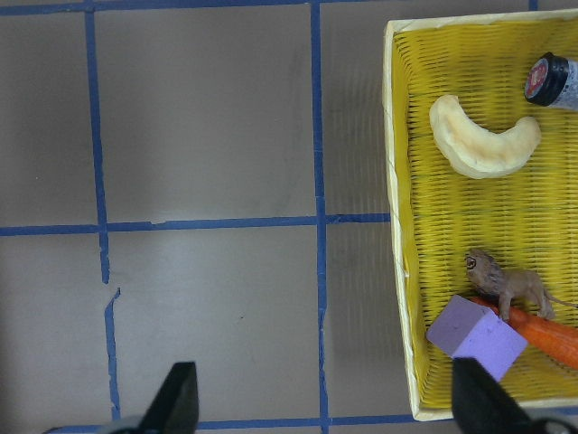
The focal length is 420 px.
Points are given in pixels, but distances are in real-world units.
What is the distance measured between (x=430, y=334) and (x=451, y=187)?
0.522ft

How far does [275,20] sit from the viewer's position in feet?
1.456

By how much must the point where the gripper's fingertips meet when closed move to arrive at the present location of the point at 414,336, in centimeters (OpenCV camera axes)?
(10.9, 5.8, 25.0)

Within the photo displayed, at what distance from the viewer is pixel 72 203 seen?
18.19 inches

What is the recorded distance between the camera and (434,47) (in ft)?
1.362

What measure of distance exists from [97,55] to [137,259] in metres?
0.224

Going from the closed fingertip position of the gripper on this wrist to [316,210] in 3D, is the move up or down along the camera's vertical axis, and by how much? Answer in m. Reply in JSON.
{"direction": "up", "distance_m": 0.067}

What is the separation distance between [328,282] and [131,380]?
0.253 metres

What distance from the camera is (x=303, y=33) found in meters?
0.445

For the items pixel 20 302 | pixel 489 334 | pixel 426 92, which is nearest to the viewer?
pixel 489 334

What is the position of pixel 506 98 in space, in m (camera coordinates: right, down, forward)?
(0.229, -0.128, 0.444)

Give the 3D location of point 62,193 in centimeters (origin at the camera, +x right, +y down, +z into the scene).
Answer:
(-25.0, -2.8, 46.1)

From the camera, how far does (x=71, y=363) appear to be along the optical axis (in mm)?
479

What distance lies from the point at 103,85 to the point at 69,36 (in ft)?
0.201

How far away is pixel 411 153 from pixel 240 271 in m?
0.227

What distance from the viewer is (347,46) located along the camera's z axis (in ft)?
1.465

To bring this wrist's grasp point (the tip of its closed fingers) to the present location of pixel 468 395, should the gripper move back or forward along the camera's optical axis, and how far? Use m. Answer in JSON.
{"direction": "back", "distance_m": 0.028}

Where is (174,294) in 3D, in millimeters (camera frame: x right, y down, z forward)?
(-130, 85, 472)

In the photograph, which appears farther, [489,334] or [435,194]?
[435,194]

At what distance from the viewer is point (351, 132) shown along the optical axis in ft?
1.492

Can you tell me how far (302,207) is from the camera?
463 millimetres

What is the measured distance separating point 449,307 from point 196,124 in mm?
335

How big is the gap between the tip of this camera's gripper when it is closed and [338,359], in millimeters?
337

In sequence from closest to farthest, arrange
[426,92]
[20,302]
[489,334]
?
[489,334], [426,92], [20,302]

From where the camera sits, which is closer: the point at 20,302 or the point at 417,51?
the point at 417,51

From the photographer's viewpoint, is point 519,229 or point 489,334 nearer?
point 489,334

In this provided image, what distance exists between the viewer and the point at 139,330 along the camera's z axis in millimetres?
476
